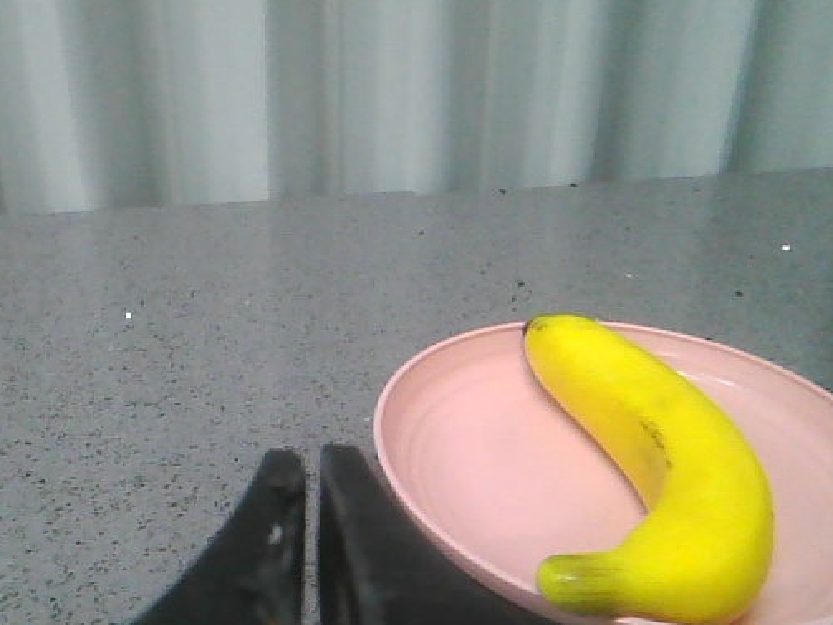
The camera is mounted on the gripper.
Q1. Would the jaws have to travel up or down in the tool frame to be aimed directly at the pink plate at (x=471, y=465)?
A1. down

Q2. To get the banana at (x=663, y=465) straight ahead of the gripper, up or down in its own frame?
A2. down

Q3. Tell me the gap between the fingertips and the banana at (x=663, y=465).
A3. 22 cm

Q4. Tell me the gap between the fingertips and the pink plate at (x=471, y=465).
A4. 25 cm

